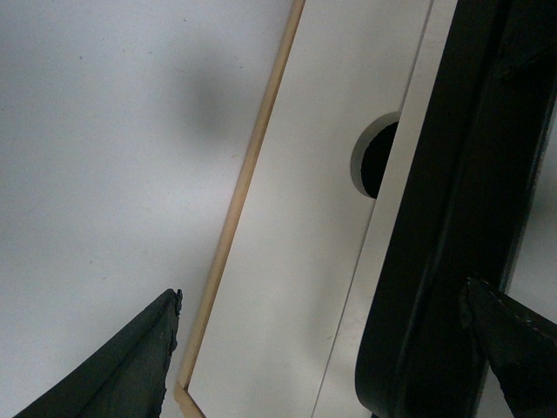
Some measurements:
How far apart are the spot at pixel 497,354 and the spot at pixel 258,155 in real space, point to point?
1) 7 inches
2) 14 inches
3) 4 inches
1) 7 inches
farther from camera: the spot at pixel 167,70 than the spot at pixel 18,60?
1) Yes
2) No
1) Yes
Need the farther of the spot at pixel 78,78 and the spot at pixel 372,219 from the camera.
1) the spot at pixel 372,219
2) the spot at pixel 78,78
2) the spot at pixel 78,78
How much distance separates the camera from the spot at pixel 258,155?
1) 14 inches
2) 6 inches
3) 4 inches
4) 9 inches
4) 9 inches
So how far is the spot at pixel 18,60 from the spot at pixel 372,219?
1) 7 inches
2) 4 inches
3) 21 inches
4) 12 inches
1) 7 inches
